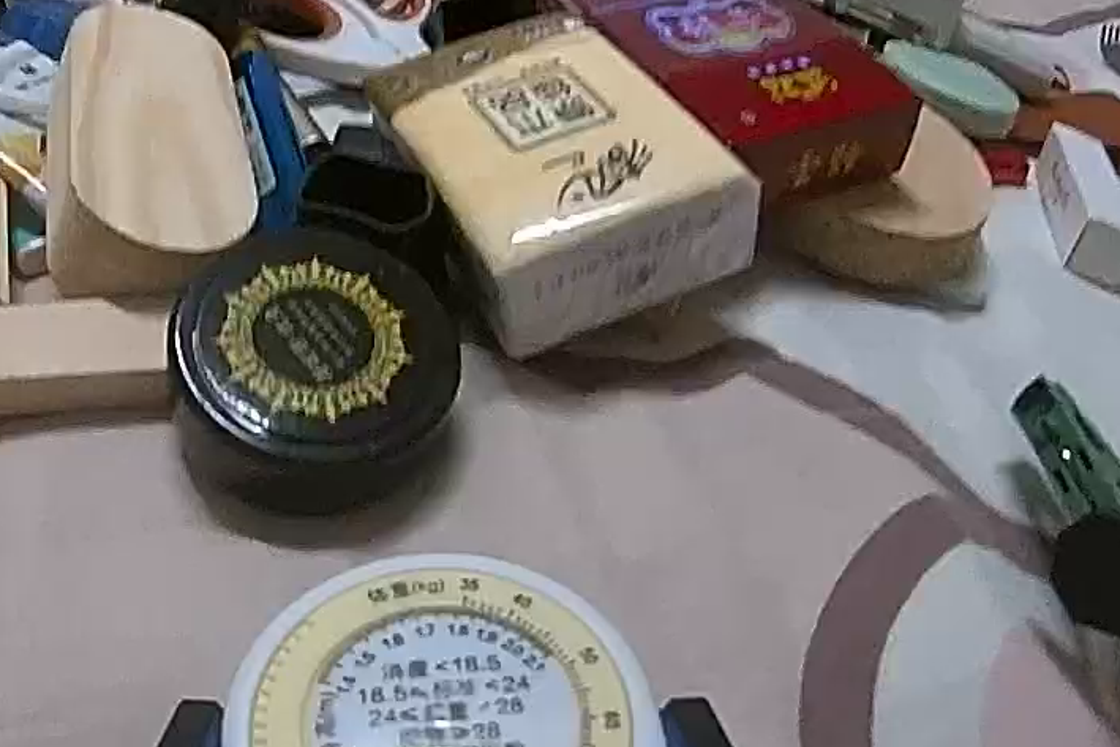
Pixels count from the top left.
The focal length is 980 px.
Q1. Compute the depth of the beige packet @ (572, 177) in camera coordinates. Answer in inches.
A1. 6.6 inches

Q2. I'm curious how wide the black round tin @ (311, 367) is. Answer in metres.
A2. 0.048 metres

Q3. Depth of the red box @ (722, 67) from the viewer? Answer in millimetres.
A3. 189 millimetres

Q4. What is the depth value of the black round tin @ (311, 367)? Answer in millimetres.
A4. 154 millimetres

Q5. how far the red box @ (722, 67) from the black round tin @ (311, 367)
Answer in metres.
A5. 0.113 metres

